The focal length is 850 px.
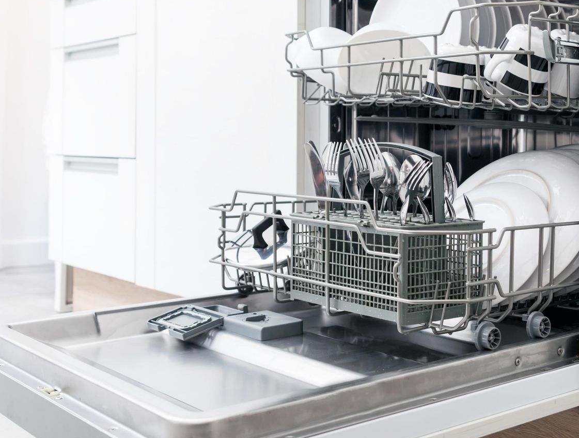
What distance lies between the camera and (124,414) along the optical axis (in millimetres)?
785

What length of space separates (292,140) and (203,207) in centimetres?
37

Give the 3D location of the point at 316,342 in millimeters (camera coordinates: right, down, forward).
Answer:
(36, 161, 1120)

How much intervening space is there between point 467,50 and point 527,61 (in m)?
0.18

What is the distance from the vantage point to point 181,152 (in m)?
1.95

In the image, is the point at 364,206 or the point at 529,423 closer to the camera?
the point at 364,206

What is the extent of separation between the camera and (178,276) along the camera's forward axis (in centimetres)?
199

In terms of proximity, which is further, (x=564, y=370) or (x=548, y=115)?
(x=548, y=115)

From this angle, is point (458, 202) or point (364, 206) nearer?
point (364, 206)

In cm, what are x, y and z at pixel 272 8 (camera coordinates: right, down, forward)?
(-3, -40, 164)

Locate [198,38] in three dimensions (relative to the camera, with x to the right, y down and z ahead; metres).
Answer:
(-0.20, -0.39, 1.87)

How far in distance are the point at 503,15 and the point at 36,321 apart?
893 mm

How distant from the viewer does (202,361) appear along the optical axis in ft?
3.50

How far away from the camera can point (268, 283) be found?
124 centimetres

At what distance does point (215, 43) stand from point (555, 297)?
0.95 m

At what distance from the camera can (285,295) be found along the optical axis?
1.23 meters

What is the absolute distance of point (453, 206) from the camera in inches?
41.5

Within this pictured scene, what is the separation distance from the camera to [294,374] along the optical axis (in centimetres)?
101

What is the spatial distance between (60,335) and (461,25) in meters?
0.76

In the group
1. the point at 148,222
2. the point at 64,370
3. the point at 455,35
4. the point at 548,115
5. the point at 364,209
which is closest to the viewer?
the point at 64,370

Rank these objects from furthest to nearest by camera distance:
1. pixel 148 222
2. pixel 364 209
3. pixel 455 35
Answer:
pixel 148 222 → pixel 455 35 → pixel 364 209

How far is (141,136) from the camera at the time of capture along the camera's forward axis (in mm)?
2107

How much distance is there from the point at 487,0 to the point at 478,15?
0.21 metres
